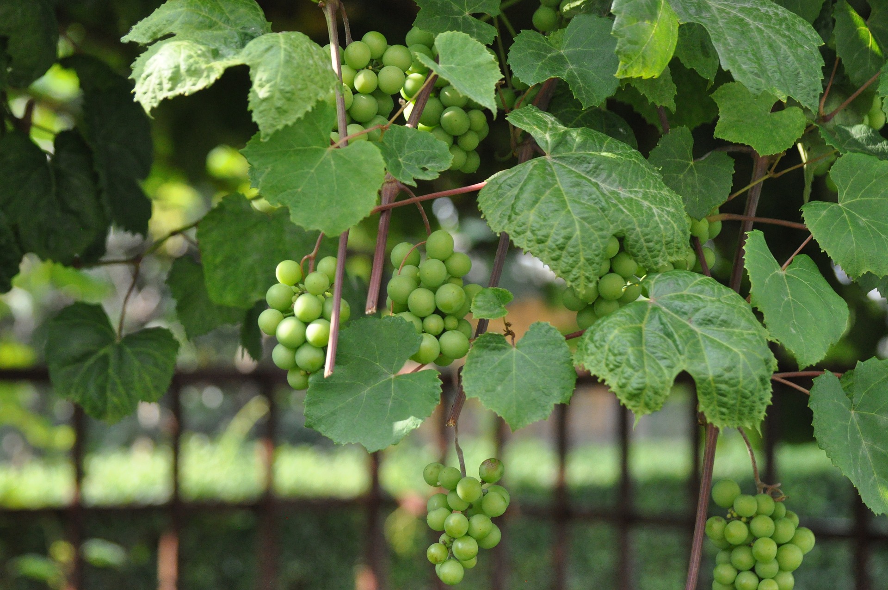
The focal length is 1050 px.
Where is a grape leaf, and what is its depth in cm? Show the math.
Pixel: (582, 201)
Edges: (497, 173), (687, 237)
Size in the image = sqrt((687 - 497)^2 + (237 - 173)^2) = 200 px
True size: about 11.1 cm
Distance from the camera = focal length * true size / size in the image = 1050 * 11.1 / 200 = 58.3 cm
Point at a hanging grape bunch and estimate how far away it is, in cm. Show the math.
Pixel: (405, 82)
Edges: (327, 48), (479, 140)
Size in the image = sqrt((479 - 327)^2 + (140 - 48)^2) = 178 px
True size: about 10.9 cm
Distance from the camera = focal length * true size / size in the image = 1050 * 10.9 / 178 = 64.3 cm
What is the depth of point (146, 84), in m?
0.555
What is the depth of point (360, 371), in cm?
59.6
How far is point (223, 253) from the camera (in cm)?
79.9
